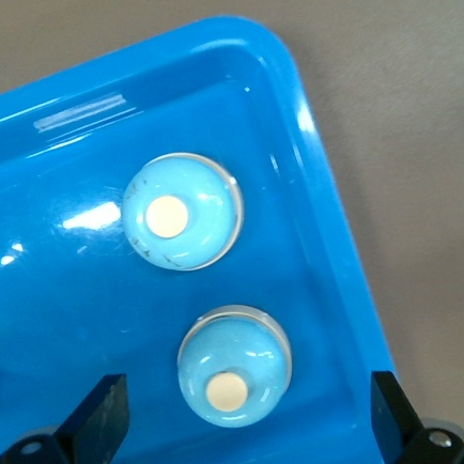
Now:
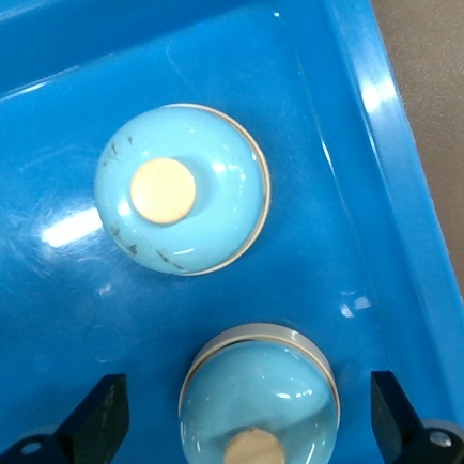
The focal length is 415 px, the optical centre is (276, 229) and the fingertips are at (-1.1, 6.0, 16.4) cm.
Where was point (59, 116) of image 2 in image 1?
[93, 158]
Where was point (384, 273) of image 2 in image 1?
[318, 269]
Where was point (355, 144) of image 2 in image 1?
[295, 177]
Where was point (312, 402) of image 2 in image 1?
[269, 358]
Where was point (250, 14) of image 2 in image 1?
[225, 88]
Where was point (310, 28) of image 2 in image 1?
[264, 100]
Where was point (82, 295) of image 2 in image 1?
[110, 284]
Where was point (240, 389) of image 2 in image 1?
[219, 347]
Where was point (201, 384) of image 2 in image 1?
[193, 344]
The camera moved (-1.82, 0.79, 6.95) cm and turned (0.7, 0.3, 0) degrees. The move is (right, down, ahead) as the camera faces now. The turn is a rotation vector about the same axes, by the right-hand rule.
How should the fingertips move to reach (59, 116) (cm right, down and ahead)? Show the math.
Match in image 1: (93, 158)
Lens distortion: small
With the camera's turn undone = (93, 158) rotated by (-0.7, -0.3, 0) degrees = (91, 163)
Parallax in y = 163 - 116 = 47 px
Pixels from centre = 163 - 229 = -66 px
Depth = (focal length * move down - pixels from centre * move ahead) / parallax = (415 * 0.79 - (-66) * 6.95) / 47 = (327.85 - (-458.7)) / 47 = 786.55 / 47 = 16.7 cm
Right of the camera = (x - centre x) * depth / focal length = (59 - 276) * 16.7 / 415 = -8.7 cm
Down from the camera = (y - centre y) * depth / focal length = (116 - 229) * 16.7 / 415 = -4.5 cm
From the fingertips = (right, down, depth) - fingertips = (-8.7, -4.5, 16.7) - (-1.1, 6.0, 16.4) = (-7.6, -10.5, 0.3) cm
Would closing now pinch that exact spot? no
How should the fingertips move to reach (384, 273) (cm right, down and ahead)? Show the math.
Match in image 1: (318, 269)
Lens distortion: small
With the camera's turn undone = (318, 269) rotated by (-0.7, -0.3, 0) degrees = (316, 274)
Parallax in x = 316 - 384 = -68 px
Pixels from centre = 316 - 276 = 40 px
Depth = (focal length * move right - pixels from centre * move ahead) / parallax = (415 * (-1.82) - 40 * 6.95) / (-68) = (-755.3 - 278) / (-68) = -1033.3 / (-68) = 15.2 cm
Right of the camera = (x - centre x) * depth / focal length = (384 - 276) * 15.2 / 415 = 4.0 cm
Down from the camera = (y - centre y) * depth / focal length = (273 - 229) * 15.2 / 415 = 1.6 cm
From the fingertips = (right, down, depth) - fingertips = (4.0, 1.6, 15.2) - (-1.1, 6.0, 16.4) = (5.1, -4.4, -1.2) cm
Would closing now pinch that exact spot? no
